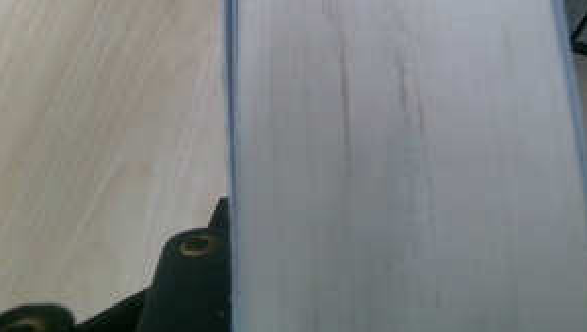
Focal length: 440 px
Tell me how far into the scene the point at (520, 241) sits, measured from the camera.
5.9 cm.
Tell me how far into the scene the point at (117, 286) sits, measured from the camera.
28.8 cm.
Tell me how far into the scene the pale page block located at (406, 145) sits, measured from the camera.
6.3 cm.
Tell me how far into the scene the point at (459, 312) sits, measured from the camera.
5.9 cm.
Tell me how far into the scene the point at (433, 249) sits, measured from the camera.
6.1 cm.
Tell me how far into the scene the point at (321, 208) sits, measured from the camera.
6.4 cm.
